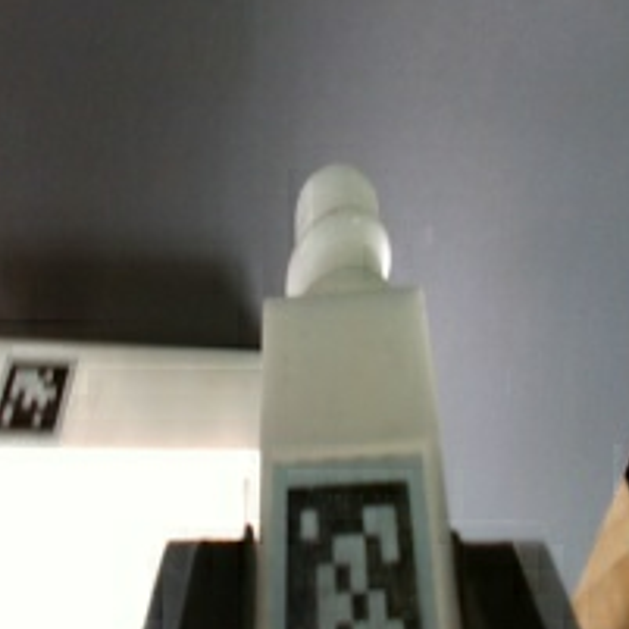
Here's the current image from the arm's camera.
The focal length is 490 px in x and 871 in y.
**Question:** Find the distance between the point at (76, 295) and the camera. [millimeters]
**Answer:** 178 millimeters

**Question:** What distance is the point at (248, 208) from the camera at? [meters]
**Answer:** 0.172 meters

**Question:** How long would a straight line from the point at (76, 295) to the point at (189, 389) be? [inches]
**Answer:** 1.7 inches

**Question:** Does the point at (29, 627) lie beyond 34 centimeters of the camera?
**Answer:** no

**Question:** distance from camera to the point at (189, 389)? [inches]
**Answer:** 7.2 inches

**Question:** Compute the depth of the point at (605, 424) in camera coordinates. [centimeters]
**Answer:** 23.0 centimeters

